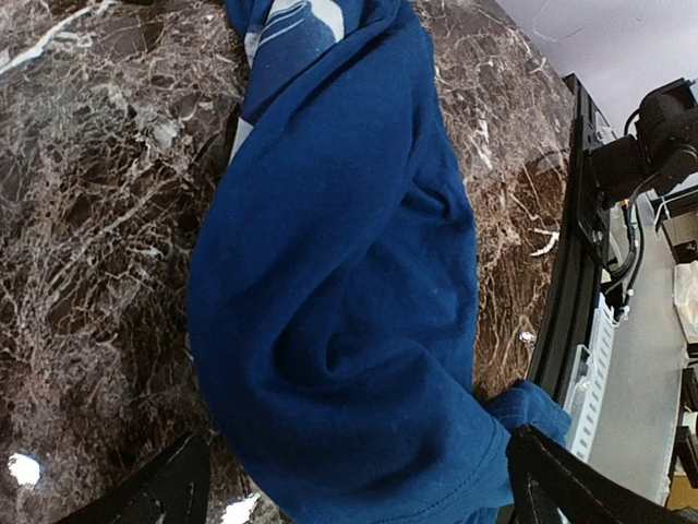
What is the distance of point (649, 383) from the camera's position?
1.126 ft

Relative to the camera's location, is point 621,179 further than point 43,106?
Yes

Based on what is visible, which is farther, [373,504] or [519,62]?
[519,62]

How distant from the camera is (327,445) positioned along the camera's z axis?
4.20 inches

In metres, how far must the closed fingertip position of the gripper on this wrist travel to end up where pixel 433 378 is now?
0.041

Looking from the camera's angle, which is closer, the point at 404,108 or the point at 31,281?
the point at 31,281

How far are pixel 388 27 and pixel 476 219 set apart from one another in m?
0.123

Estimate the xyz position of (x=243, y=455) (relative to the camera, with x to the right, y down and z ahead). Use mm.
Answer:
(-32, 63, 108)

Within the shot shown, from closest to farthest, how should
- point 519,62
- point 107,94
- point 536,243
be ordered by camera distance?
point 107,94, point 536,243, point 519,62

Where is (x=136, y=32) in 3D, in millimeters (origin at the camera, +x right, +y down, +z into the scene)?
(-99, -110, 139)

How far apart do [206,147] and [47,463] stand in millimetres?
139

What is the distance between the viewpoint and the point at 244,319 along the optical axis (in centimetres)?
11.1

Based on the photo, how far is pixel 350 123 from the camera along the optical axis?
137mm

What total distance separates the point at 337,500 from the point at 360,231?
0.094 m

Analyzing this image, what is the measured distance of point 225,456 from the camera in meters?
0.124

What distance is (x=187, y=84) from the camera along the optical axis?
0.147 m

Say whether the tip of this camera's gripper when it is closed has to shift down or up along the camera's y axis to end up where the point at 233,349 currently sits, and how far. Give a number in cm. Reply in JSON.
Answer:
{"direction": "up", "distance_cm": 2.7}

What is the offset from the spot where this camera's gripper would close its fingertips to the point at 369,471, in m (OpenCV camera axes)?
(0.006, 0.014, 0.015)

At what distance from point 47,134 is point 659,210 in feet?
2.512

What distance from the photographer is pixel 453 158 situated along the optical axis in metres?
0.187

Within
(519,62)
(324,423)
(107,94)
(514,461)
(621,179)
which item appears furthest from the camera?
(519,62)

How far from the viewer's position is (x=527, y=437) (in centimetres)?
8.4

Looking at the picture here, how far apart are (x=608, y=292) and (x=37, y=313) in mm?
427

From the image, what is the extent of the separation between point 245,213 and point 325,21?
0.327 feet

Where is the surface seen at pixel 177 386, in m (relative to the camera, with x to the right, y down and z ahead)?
(-0.059, 0.045, 0.121)

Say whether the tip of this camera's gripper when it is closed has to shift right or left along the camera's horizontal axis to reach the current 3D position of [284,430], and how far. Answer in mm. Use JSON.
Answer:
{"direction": "left", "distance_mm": 20}

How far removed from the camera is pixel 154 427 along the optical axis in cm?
11.3
